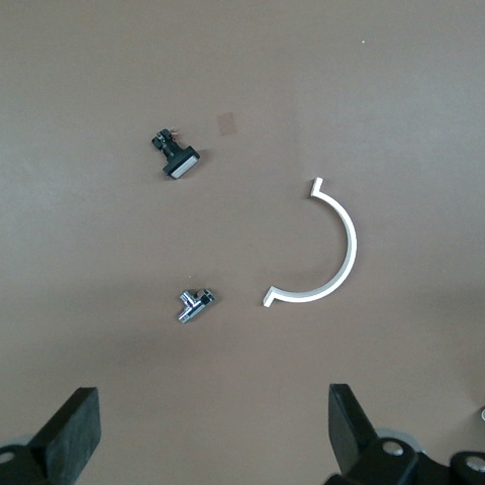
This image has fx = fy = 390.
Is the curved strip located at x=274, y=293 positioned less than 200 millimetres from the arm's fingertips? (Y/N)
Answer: N
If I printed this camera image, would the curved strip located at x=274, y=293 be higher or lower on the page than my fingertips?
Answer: higher
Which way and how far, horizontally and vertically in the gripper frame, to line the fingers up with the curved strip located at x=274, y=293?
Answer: 57 millimetres right, 38 millimetres down
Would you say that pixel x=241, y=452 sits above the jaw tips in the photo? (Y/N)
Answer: N
